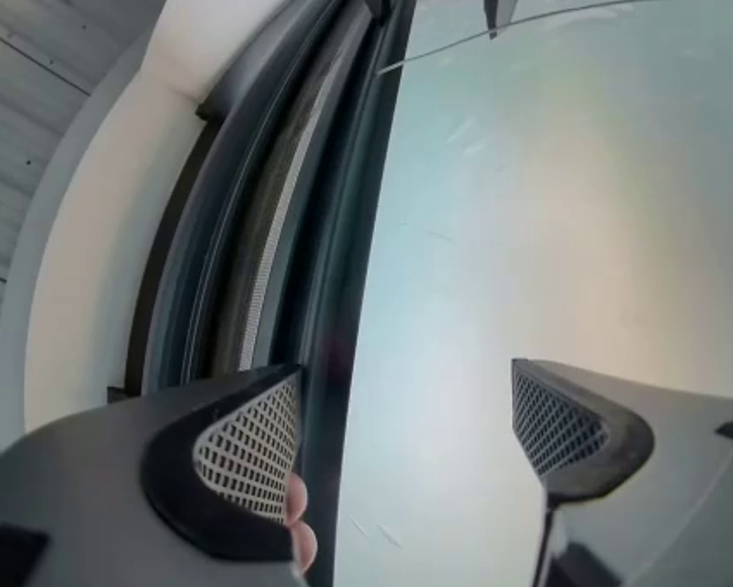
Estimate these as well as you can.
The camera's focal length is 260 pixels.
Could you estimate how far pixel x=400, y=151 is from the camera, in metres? 0.202 metres
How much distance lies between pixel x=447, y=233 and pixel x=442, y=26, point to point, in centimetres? 29.4 centimetres
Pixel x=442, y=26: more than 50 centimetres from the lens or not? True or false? false
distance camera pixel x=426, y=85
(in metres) 0.201 metres
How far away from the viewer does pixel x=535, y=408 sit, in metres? 0.073 metres
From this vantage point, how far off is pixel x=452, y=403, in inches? 5.4 inches
